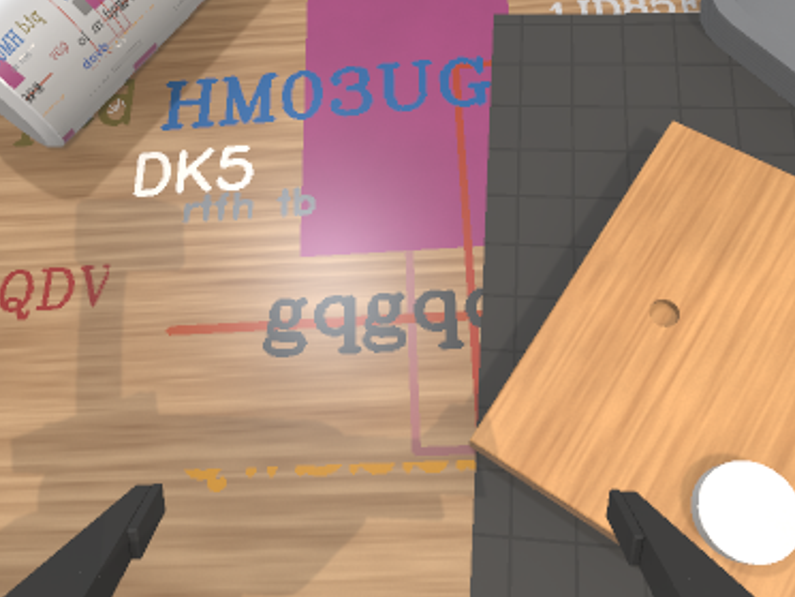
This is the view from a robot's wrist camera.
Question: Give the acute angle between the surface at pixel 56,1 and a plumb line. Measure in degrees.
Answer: 46

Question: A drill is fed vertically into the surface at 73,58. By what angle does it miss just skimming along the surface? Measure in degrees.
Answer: 16

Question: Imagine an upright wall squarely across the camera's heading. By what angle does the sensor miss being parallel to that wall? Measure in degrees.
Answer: 69

